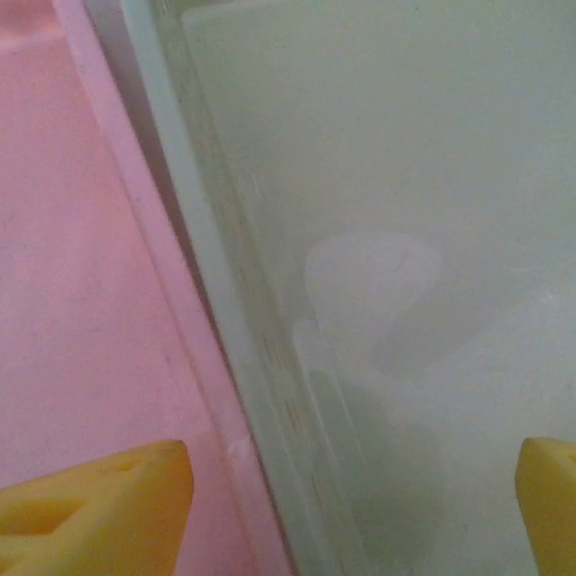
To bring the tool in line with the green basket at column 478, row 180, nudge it right.
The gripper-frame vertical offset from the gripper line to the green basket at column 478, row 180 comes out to 3.0 centimeters up.
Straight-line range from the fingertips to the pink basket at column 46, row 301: 12.4 centimeters.
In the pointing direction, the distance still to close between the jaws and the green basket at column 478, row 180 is 11.4 centimeters.
